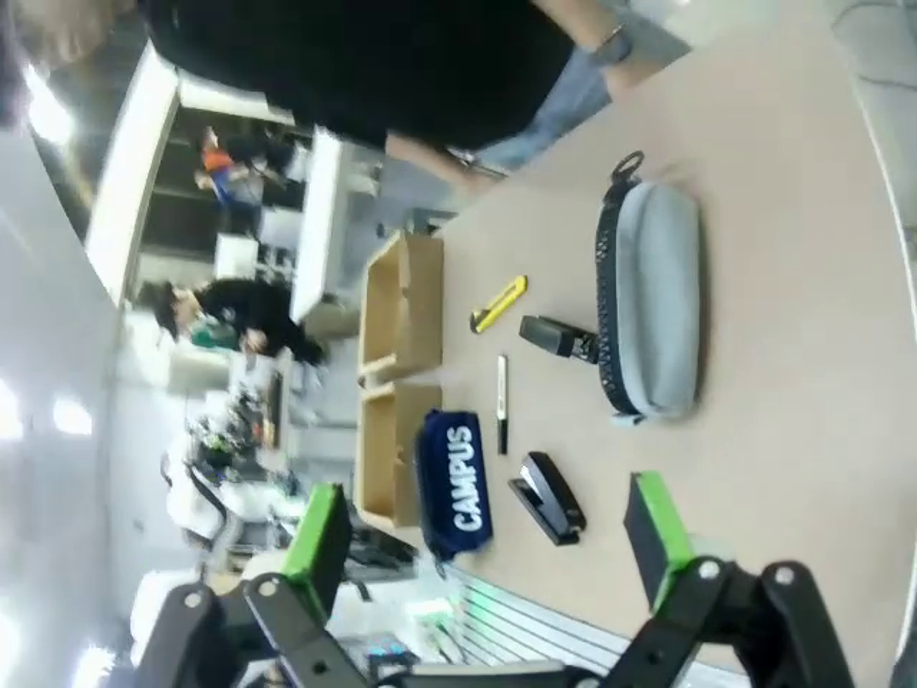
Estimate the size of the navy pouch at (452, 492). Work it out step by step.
Physical size ≈ 20.4 cm
Edge pixels: (443, 412), (459, 551)
Size in the image = √((459 − 443)² + (551 − 412)²) = 140 px
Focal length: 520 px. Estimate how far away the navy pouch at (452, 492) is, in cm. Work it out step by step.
Distance from the camera = focal length × physical size ÷ size in the image = 520 × 20.4 ÷ 140 = 75.8 cm
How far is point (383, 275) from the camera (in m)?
1.052
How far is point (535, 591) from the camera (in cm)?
59.4
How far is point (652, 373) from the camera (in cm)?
41.4
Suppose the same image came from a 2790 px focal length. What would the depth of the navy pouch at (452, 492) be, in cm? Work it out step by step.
Distance from the camera = focal length × physical size ÷ size in the image = 2790 × 20.4 ÷ 140 = 406.5 cm
